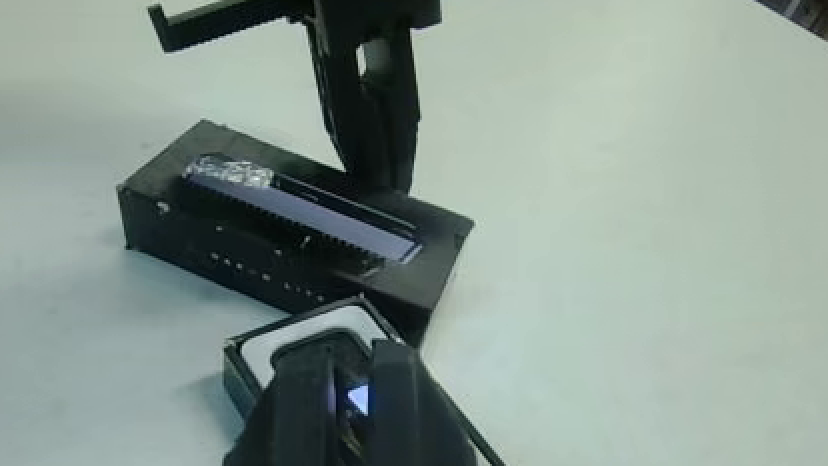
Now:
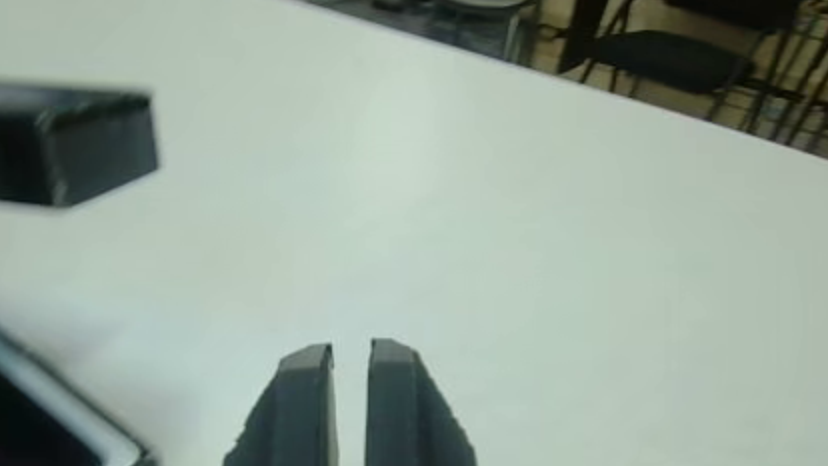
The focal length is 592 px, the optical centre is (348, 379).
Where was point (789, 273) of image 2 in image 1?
out of view
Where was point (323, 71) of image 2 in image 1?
[680, 37]
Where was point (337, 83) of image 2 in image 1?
[698, 57]
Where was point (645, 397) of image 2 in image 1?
out of view
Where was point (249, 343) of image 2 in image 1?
[631, 408]
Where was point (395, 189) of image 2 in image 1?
[784, 228]
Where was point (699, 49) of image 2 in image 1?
out of view
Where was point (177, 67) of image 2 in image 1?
out of view
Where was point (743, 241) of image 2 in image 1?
out of view
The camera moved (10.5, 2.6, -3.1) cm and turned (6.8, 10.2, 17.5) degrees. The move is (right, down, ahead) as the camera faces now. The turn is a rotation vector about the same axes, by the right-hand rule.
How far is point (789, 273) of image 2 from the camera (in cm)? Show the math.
Same point in image 1: out of view, so can't triangulate
Depth by eye ≈ 32.4 cm
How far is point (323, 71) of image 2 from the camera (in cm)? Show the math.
Same point in image 1: (680, 37)
Lens distortion: small
With the camera's turn undone = (680, 37) rotated by (-6.8, -10.2, -17.5) degrees = (448, 84)
Shift in x = 448 − 323 = 125 px
Pixels from centre = 448 − 348 = 100 px
Depth = (focal length × move right − pixels from centre × move ahead) ÷ shift = (592 × 10.5 − 100 × (-3.1)) ÷ 125 = (6216 − (-310)) ÷ 125 = 6526 ÷ 125 = 52.2 cm
